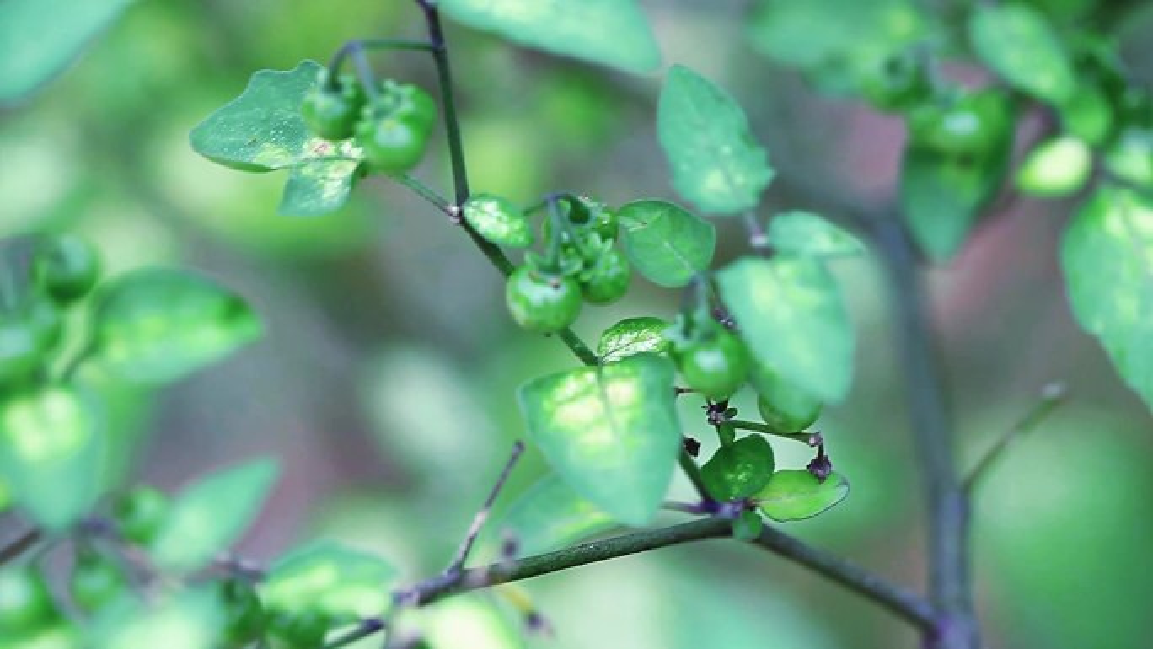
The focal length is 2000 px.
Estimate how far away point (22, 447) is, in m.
0.21
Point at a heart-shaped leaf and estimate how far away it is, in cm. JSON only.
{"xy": [167, 324], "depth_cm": 23.0}
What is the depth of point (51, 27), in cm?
20.9
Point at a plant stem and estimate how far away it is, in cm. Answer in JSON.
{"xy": [673, 538], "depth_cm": 21.7}
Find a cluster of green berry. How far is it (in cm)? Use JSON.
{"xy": [734, 370], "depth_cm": 19.9}
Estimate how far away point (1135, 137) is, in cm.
29.1
